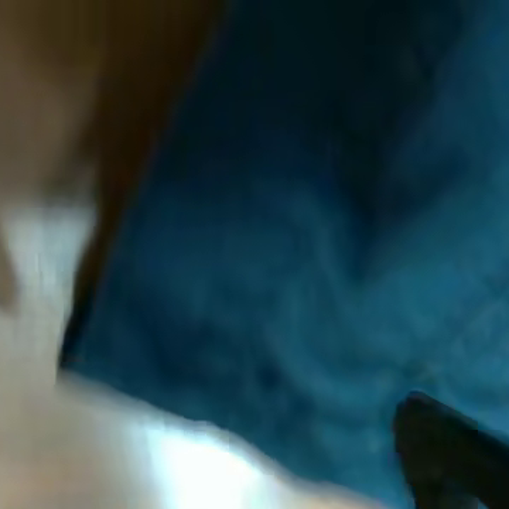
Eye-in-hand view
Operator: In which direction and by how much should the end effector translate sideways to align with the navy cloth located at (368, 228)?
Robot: 4.6 centimeters to the right to line up with the navy cloth located at (368, 228).
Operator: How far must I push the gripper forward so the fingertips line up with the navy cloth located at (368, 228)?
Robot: 3.5 centimeters.
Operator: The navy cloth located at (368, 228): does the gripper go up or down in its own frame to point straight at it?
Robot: In the gripper's own frame, pointing straight at the navy cloth located at (368, 228) requires the gripper to move up.
